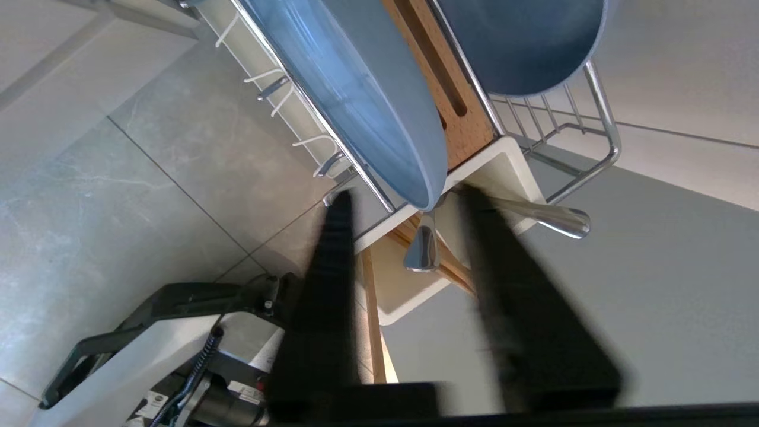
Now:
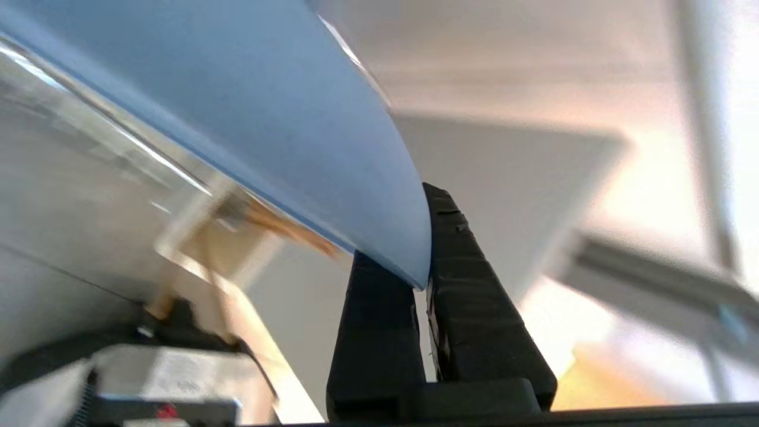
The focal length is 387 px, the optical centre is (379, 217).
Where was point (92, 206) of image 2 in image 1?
[255, 173]
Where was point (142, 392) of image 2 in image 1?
[249, 360]
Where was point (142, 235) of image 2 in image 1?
[287, 212]
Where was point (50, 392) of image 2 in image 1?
[184, 330]
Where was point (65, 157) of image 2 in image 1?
[246, 125]
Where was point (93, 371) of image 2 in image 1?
[220, 327]
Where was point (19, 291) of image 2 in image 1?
[183, 231]
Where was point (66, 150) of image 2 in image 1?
[248, 120]
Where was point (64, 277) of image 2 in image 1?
[217, 230]
